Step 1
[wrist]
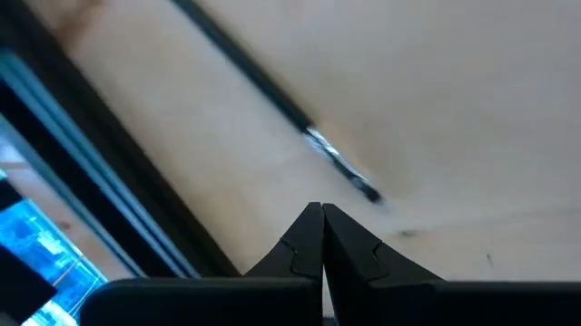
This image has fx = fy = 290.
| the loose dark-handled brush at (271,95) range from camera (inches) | 4 |
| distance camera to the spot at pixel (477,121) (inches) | 3 |
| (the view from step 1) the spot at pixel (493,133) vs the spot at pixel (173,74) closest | spot at pixel (493,133) |
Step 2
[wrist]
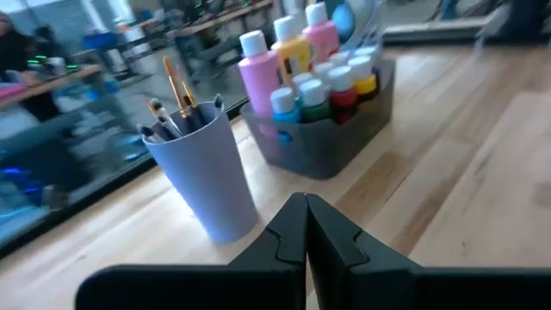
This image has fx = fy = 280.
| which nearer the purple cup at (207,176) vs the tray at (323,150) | purple cup |
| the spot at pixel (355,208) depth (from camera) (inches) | 11 |
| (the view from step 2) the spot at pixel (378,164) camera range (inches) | 13 |
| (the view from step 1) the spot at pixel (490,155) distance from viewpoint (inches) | 3 |
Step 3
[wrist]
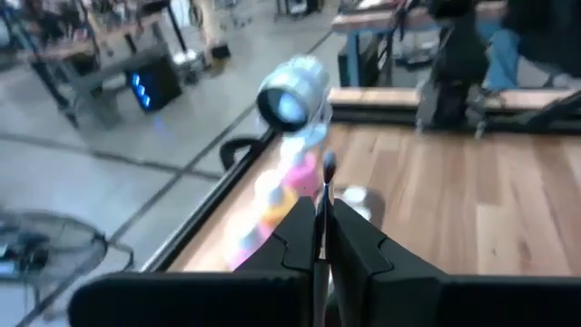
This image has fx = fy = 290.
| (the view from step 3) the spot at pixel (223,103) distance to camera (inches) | 128 |
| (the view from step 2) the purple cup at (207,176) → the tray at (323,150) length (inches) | 5 |
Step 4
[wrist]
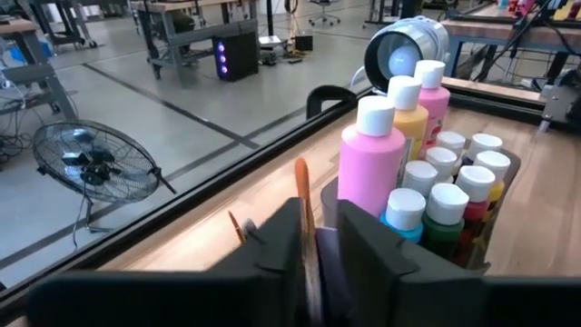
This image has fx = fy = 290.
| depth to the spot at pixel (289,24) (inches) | 199 |
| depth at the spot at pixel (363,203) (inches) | 9 |
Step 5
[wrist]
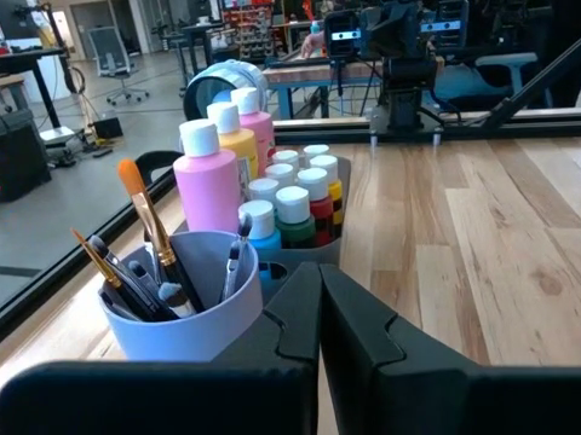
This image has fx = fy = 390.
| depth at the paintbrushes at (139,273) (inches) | 7 |
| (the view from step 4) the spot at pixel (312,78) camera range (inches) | 139 |
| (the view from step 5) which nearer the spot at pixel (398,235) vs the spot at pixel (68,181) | spot at pixel (398,235) |
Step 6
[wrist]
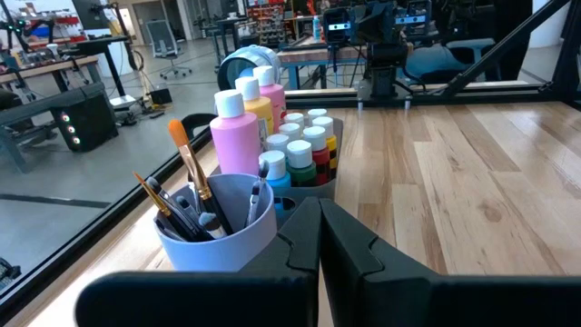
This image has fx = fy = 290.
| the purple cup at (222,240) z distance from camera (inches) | 6 |
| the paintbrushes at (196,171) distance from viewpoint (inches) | 8 |
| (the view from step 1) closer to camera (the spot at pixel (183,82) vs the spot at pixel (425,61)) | spot at pixel (425,61) |
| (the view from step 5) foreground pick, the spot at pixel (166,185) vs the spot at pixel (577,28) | spot at pixel (166,185) |
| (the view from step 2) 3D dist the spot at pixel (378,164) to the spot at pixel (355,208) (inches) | 3 |
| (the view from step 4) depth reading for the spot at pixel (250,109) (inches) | 112 |
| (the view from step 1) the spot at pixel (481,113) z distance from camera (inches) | 3 |
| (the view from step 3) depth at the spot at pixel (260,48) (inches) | 187 |
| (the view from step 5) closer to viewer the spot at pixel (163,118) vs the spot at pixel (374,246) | spot at pixel (374,246) |
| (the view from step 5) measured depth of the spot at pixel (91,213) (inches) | 107 |
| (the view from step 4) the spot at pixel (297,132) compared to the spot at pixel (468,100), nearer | spot at pixel (297,132) |
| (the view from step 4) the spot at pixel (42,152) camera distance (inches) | 54 |
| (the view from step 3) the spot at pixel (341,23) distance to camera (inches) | 62 |
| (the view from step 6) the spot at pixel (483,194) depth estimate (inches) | 15 |
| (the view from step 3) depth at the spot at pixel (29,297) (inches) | 61 |
